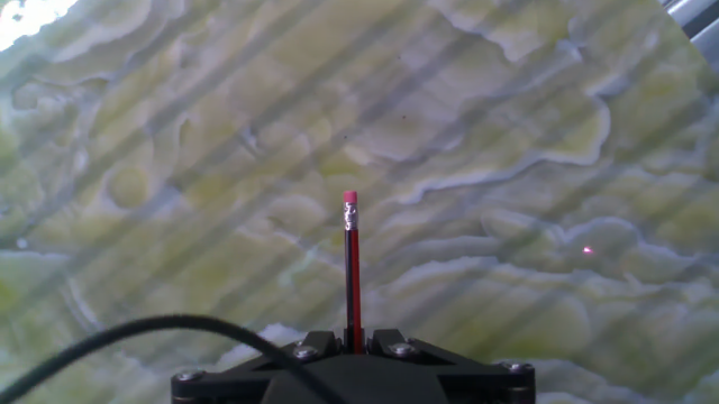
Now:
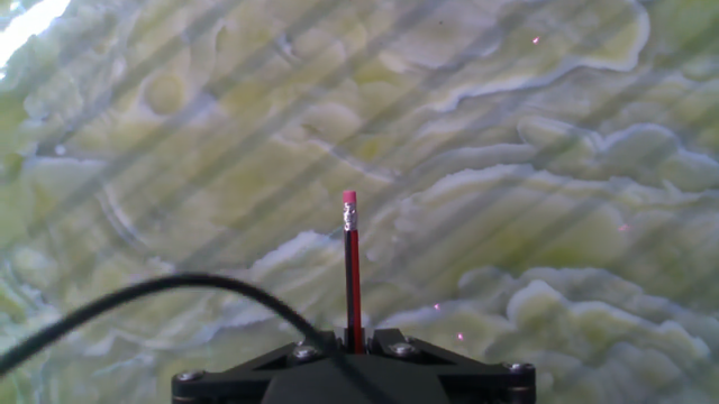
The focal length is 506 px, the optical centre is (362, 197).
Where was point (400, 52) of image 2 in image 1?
[365, 145]
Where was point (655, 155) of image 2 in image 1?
[616, 247]
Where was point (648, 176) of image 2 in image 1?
[610, 268]
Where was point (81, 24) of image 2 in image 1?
[41, 115]
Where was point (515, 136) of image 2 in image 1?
[478, 229]
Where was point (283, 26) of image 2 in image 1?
[247, 119]
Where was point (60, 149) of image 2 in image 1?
[21, 243]
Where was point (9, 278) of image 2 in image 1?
out of view
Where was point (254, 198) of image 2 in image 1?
[220, 291]
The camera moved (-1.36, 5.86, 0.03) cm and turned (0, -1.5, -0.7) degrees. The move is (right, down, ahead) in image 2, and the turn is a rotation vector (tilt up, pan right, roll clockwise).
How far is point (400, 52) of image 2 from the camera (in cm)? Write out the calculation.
Match in image 1: (365, 145)
Lens distortion: small
Without the rotation = (365, 145) rotated by (0, 1.5, 0.7) degrees = (379, 145)
Disparity in y = 145 − 52 = 93 px
Pixels from centre = 145 − 197 = -52 px
Depth = (focal length × move down − pixels from centre × move ahead) / disparity = (506 × 5.86 − (-52) × 0.03) / 93 = (2965.16 − (-1.56)) / 93 = 2966.72 / 93 = 31.9 cm
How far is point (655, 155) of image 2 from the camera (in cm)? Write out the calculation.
Match in image 1: (616, 247)
Lens distortion: small
Without the rotation = (616, 247) rotated by (0, 1.5, 0.7) degrees = (632, 251)
Disparity in y = 251 − 155 = 96 px
Pixels from centre = 251 − 197 = 54 px
Depth = (focal length × move down − pixels from centre × move ahead) / disparity = (506 × 5.86 − 54 × 0.03) / 96 = (2965.16 − 1.62) / 96 = 2963.54 / 96 = 30.9 cm
